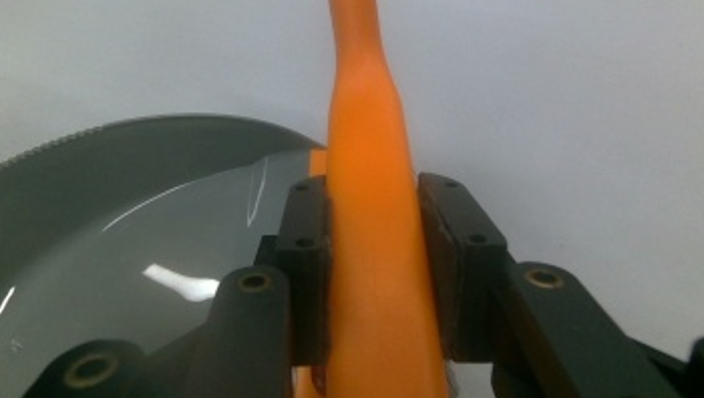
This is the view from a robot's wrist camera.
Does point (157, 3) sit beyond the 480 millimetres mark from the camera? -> no
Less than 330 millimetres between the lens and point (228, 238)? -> yes
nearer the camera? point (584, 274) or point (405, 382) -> point (405, 382)
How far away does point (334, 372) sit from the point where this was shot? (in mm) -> 77 millimetres
